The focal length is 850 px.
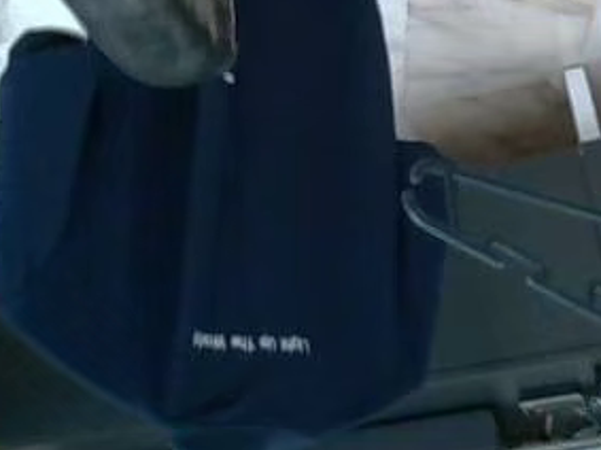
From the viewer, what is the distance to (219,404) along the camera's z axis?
669mm

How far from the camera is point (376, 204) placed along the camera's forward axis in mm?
797

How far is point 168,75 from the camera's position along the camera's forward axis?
97mm

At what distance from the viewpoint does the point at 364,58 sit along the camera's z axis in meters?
0.872

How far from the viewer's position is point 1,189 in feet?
2.147

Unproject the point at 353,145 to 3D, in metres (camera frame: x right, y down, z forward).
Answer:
(0.052, -0.077, 0.820)

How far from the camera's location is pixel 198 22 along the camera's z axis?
89 mm

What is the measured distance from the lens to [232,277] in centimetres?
70.5

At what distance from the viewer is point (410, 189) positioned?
0.825m

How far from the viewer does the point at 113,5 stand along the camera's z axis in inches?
3.17
